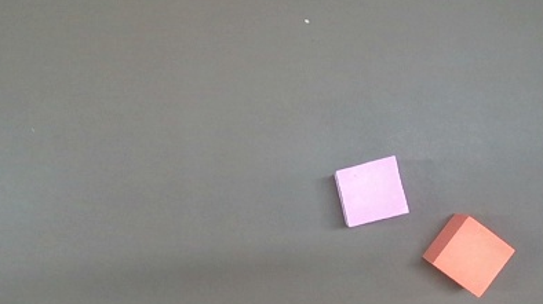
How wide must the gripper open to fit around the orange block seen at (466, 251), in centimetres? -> Roughly 6.9 cm.
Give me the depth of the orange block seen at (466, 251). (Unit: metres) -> Roughly 0.540 m.
